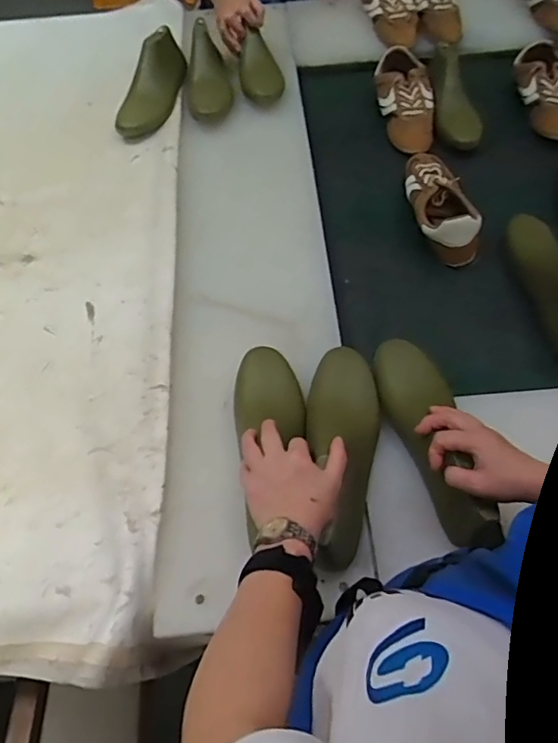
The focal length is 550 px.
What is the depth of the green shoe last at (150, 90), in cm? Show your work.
Opposite edges: (168, 27), (127, 141)
Actual size across the line of sight: about 23.2 cm
Size in the image = sqrt((168 - 127)^2 + (141 - 27)^2) = 121 px
Depth = focal length * actual size / size in the image = 550 * 23.2 / 121 = 105.5 cm
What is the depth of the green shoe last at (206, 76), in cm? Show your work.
Opposite edges: (204, 18), (211, 122)
Actual size across the line of sight: about 20.0 cm
Size in the image = sqrt((211 - 204)^2 + (122 - 18)^2) = 104 px
Depth = focal length * actual size / size in the image = 550 * 20.0 / 104 = 105.8 cm
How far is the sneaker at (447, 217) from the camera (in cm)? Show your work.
Opposite edges: (408, 159), (474, 260)
Actual size across the line of sight: about 20.5 cm
Size in the image = sqrt((474 - 408)^2 + (260 - 159)^2) = 121 px
Depth = focal length * actual size / size in the image = 550 * 20.5 / 121 = 93.2 cm
